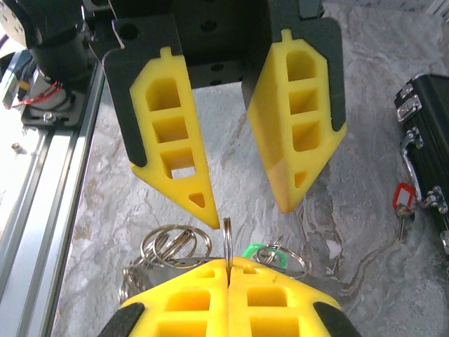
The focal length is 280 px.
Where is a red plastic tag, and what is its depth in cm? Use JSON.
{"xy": [404, 194], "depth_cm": 36.8}
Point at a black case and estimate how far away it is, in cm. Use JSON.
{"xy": [421, 102], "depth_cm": 38.2}
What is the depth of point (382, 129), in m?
0.425
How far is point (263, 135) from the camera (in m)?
0.124
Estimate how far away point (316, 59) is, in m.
0.097
